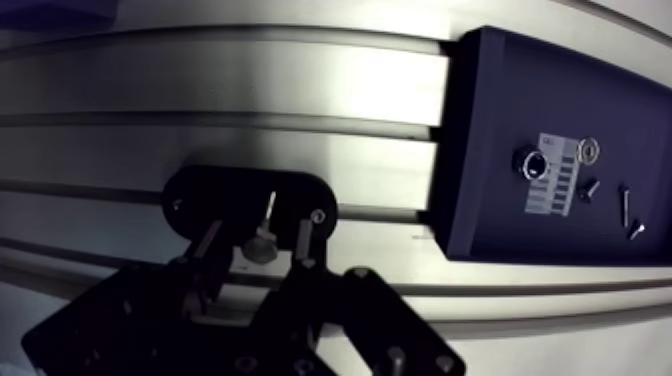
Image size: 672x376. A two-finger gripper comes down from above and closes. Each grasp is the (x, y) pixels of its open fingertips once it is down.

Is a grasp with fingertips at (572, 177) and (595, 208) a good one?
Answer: Yes

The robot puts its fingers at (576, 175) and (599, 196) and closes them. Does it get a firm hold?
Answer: Yes

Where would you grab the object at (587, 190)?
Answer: [[575, 175], [597, 201]]

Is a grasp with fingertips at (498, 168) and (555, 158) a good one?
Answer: Yes

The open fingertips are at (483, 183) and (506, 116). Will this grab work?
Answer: No

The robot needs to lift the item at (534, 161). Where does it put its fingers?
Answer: [[517, 194], [537, 128]]

